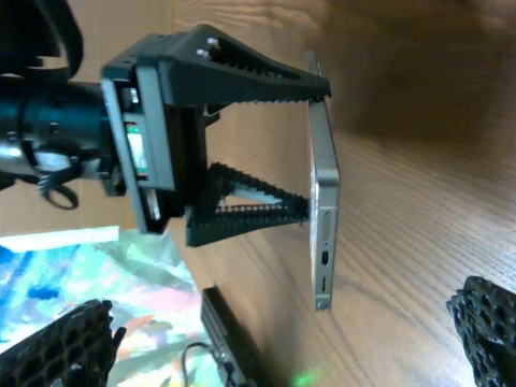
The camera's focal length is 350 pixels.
Ignoring sideways offset, the phone is ahead of the fingertips along the gripper's pointing direction by 3.4 centimeters.
With respect to the gripper tips, the lateral displacement of the phone is 1.8 centimeters right.
